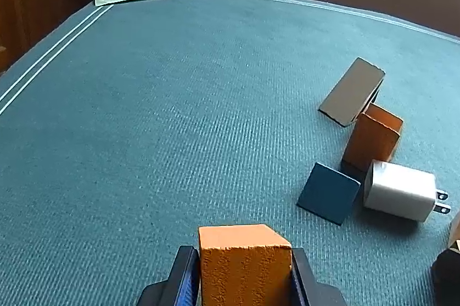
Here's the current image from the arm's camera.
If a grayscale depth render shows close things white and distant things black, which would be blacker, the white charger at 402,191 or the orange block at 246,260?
the white charger
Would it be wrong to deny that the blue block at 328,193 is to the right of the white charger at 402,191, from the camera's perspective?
no
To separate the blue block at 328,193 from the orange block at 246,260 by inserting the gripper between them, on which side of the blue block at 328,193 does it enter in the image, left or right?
left
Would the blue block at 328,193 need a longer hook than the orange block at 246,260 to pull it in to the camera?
yes
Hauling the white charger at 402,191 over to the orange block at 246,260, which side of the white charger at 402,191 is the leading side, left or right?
left
